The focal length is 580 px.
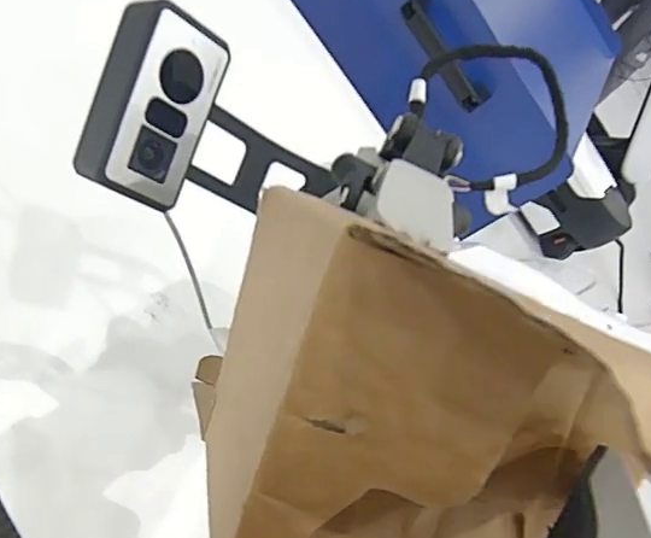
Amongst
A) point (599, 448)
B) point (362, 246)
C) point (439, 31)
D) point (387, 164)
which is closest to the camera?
point (362, 246)

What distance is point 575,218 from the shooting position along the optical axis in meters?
2.553

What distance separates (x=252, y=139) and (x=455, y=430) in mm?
208

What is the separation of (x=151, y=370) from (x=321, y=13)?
1.811ft

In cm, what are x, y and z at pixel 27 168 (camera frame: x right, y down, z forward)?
(-20.0, -6.8, 39.8)

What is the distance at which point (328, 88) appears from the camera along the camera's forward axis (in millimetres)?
695

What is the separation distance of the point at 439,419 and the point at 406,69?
0.708m

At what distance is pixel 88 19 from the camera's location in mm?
499

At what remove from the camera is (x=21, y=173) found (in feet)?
1.291

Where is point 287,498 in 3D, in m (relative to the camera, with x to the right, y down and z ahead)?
(-0.007, 0.041, 0.098)

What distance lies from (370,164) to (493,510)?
0.125 meters

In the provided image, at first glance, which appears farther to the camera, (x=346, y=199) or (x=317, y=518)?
(x=346, y=199)

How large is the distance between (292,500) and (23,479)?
10.64 inches

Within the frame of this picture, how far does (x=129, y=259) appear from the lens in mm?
418

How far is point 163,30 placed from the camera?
0.221m

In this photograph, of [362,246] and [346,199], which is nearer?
[362,246]

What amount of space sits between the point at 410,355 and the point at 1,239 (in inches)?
13.60

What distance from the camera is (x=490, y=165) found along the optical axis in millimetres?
765

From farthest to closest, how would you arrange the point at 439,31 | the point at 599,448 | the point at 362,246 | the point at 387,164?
the point at 439,31, the point at 387,164, the point at 599,448, the point at 362,246

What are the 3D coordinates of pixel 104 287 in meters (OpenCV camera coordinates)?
(-0.151, 0.011, 0.394)

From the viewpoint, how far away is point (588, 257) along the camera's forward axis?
10.461 ft

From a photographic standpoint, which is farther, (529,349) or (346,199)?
(346,199)

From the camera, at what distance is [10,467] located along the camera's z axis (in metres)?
0.297
